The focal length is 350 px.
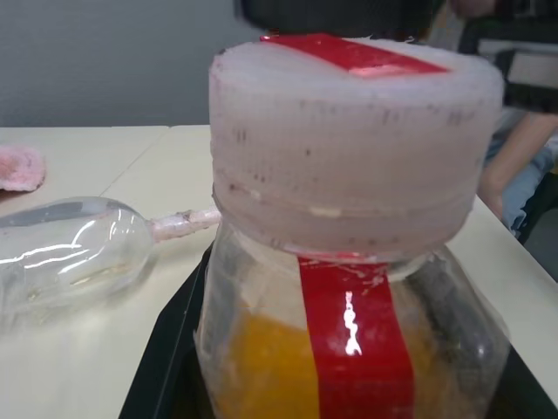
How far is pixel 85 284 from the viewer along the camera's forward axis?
0.663 feet

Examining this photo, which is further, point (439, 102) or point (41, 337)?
point (41, 337)

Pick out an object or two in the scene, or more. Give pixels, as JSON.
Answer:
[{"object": "wine glass", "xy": [78, 253]}]

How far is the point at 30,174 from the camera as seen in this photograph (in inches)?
14.17

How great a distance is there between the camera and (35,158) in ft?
1.297

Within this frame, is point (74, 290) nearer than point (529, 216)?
Yes

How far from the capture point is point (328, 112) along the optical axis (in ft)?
0.210

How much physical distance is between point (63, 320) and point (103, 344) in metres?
0.034

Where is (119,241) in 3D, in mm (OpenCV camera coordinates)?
(-97, 18, 207)

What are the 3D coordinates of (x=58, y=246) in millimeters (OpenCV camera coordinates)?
(-127, 20, 194)

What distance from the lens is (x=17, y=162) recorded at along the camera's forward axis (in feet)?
1.195

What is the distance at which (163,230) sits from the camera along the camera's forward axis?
0.217 m

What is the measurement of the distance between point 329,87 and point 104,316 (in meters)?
0.200

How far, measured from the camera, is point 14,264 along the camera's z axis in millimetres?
186

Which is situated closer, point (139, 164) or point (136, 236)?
point (136, 236)

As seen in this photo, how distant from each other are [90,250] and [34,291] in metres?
0.036

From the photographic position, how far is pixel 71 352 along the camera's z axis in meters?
0.185
